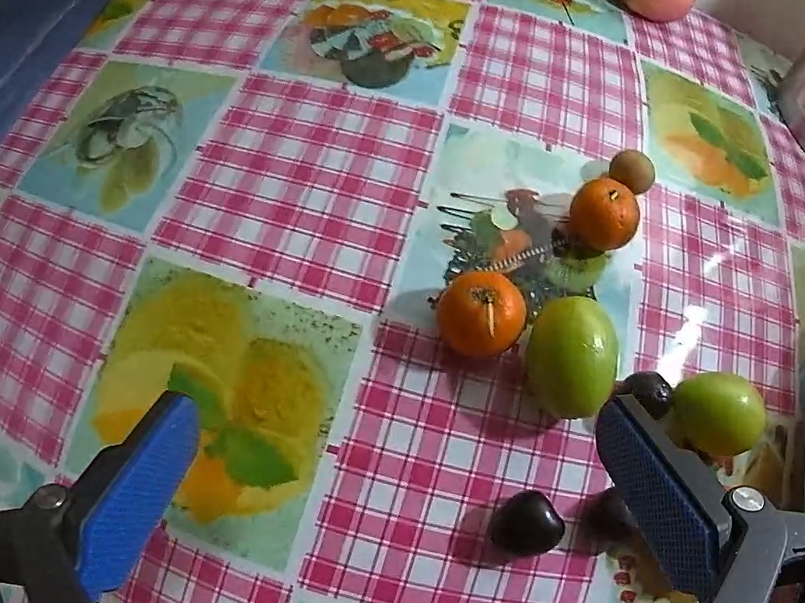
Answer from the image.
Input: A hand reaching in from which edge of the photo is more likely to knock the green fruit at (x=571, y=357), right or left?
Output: right
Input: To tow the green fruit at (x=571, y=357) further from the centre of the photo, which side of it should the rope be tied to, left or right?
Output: right
